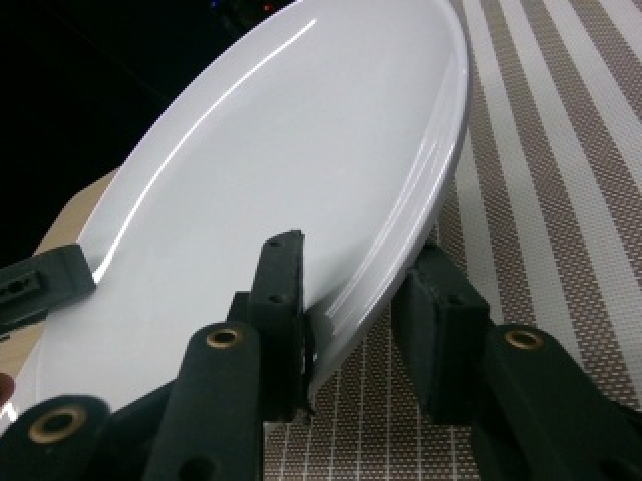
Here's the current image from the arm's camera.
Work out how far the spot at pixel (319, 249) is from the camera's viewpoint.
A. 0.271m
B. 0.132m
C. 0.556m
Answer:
B
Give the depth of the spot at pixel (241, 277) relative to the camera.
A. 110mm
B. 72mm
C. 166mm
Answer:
C
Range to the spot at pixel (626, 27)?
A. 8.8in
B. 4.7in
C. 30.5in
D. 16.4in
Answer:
A
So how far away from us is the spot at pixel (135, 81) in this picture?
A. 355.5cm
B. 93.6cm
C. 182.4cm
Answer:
C
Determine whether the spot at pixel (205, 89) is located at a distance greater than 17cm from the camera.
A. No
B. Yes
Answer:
B
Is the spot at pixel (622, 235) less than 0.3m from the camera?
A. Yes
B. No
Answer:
A
